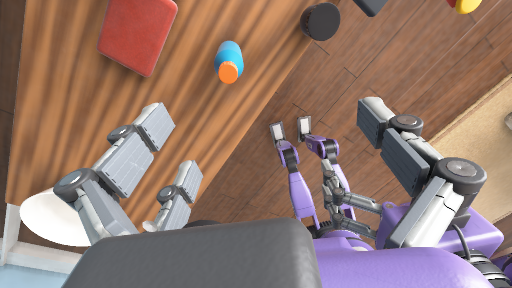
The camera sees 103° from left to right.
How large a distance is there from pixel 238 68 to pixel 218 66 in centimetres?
3.5

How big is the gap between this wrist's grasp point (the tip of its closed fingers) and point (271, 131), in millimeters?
1363

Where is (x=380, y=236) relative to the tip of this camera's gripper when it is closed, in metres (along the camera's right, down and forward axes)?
(0.146, 0.125, 0.100)

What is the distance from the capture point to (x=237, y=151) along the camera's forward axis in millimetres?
1605

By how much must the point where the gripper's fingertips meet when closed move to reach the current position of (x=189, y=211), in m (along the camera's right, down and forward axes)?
(-0.056, 0.061, -0.001)

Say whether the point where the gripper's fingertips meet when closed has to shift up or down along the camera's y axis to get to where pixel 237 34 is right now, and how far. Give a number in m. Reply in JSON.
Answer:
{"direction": "up", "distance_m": 0.245}

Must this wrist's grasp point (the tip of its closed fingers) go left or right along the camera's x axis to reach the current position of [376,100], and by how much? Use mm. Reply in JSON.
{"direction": "right", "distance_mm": 68}

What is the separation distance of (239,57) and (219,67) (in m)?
0.058

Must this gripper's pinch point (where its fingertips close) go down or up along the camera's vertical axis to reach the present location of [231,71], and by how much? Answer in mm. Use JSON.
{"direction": "up", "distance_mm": 106}

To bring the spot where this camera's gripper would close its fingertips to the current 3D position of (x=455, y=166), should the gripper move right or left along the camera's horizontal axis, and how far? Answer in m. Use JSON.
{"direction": "right", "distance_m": 0.070}

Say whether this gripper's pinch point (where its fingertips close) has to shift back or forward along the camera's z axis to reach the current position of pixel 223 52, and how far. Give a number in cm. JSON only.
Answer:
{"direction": "forward", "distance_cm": 21.5}

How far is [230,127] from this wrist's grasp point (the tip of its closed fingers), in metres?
0.469

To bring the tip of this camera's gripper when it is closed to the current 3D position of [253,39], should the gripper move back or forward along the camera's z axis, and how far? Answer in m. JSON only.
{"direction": "forward", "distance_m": 0.340}

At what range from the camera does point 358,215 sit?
2.191 metres

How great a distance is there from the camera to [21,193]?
67.1 cm

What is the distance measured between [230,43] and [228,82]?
0.154 meters

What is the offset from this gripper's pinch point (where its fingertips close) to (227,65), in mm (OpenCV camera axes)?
(-52, -113, 175)

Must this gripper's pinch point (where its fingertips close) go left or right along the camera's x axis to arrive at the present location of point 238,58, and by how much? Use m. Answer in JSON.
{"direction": "left", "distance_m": 0.039}

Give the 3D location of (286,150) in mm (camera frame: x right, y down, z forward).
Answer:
(160, 34, 1083)

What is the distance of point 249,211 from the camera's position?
1994 mm
